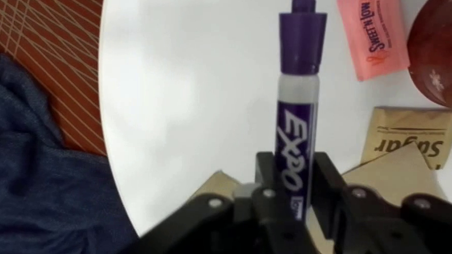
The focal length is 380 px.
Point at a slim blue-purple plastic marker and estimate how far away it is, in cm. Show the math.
Position in the image: (302, 23)
Opposite edges: (277, 107), (317, 110)
Apparent span = √((317 − 277)² + (110 − 107)²) = 40 px
Actual span ≈ 1.5 cm
Distance = focal length × actual span ÷ apparent span = 380 × 1.5 ÷ 40 = 14.2 cm
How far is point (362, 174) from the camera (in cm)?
29.3
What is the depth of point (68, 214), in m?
0.578
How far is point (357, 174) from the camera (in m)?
0.293
